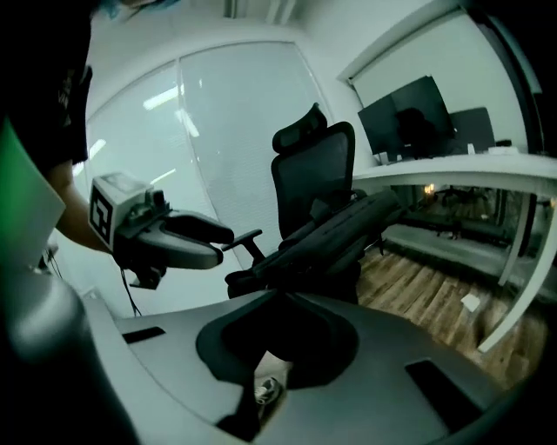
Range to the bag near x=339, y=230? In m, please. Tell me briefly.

The depth of the bag near x=339, y=230 is 0.136m.

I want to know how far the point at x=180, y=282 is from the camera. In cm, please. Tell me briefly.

The range from the camera to the point at x=180, y=282 is 86.2cm.

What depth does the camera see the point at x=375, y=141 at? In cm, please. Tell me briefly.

From where the picture was taken, the point at x=375, y=141 is about 79.1cm away.

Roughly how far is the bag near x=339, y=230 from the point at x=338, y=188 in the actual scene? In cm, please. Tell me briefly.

Measured point to point, the bag near x=339, y=230 and the point at x=338, y=188 are 43.4cm apart.

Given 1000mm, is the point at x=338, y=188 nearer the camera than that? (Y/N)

Y

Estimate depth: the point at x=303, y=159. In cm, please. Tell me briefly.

From the viewpoint of this photo, the point at x=303, y=159 is 63.4cm away.

